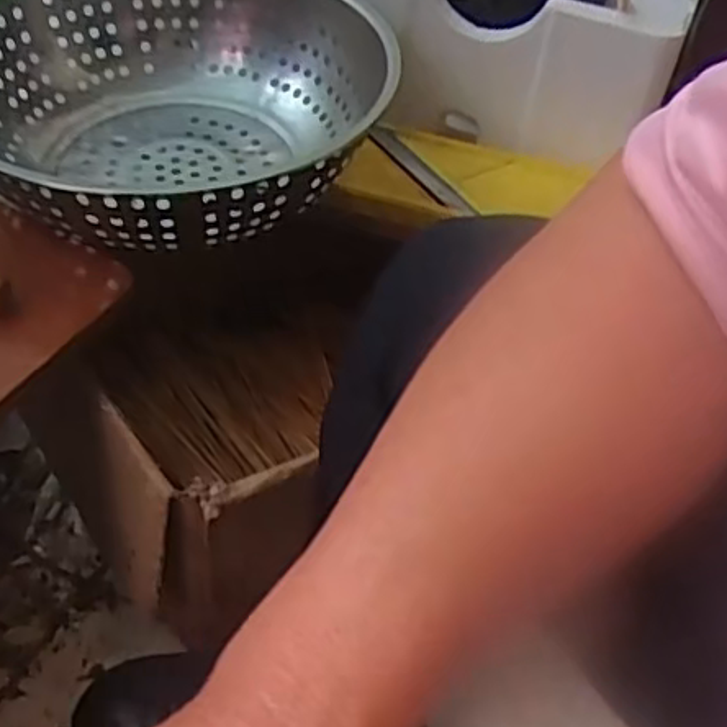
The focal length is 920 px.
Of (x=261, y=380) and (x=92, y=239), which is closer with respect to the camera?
(x=92, y=239)

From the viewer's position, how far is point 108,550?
2.223ft

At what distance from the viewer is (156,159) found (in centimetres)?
74.0

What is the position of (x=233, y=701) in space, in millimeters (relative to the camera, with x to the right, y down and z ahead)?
(-30, 79, 211)

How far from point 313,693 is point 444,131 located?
0.673 meters

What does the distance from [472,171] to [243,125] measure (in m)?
0.194

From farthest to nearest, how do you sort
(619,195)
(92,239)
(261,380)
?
(261,380), (92,239), (619,195)

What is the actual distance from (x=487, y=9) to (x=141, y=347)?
0.400m

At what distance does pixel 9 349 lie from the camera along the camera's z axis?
55.8 cm

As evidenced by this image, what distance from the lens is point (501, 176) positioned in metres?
0.769

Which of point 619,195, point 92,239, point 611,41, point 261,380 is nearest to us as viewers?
point 619,195

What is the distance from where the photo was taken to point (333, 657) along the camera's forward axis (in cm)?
21.3

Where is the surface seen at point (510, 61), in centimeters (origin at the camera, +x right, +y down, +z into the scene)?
(11.7, -24.2, 75.4)

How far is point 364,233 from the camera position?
0.768m

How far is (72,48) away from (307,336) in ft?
1.037

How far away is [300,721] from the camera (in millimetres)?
206

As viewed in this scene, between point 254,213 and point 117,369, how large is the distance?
24.4cm

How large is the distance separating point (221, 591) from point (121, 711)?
0.110 metres

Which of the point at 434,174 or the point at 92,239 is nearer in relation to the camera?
the point at 92,239

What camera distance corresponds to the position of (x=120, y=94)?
775 millimetres

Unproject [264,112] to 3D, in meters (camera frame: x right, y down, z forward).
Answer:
(-0.083, -0.211, 0.780)

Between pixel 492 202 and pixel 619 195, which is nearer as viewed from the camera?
pixel 619 195

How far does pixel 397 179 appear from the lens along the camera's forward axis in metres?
0.749
